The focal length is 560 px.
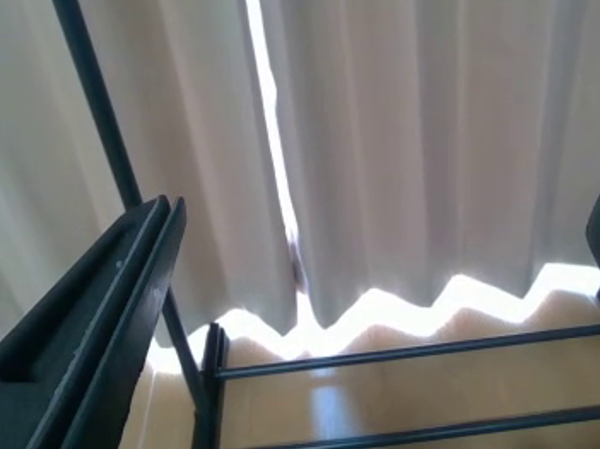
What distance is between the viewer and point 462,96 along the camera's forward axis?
81.2 cm

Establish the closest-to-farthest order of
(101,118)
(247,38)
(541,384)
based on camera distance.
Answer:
(101,118)
(247,38)
(541,384)

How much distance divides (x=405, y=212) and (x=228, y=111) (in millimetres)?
323

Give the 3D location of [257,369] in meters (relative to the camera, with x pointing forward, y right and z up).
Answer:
(0.971, -0.073, -0.250)

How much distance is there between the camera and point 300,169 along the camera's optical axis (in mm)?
834

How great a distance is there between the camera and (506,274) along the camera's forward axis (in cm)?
98.6

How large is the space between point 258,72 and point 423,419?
1.889 ft

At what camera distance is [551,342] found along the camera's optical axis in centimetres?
93.7

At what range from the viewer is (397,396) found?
2.953 feet

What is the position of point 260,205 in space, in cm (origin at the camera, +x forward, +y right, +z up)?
(87.8, -6.0, 3.0)

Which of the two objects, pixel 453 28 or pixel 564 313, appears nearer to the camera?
pixel 453 28

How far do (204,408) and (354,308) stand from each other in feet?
1.050

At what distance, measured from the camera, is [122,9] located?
72.6 centimetres

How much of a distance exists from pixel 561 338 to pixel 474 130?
1.320ft

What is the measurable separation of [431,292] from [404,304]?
0.057m

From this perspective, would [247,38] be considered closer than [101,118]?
No

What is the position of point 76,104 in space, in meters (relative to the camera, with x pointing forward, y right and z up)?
(0.800, -0.308, 0.166)

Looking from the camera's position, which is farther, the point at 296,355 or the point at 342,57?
the point at 296,355

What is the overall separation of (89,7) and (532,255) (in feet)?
2.543

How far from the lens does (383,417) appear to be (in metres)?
0.876

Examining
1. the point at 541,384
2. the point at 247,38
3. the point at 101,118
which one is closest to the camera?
the point at 101,118

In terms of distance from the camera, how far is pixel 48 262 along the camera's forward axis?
94.3 cm

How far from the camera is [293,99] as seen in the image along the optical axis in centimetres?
77.1
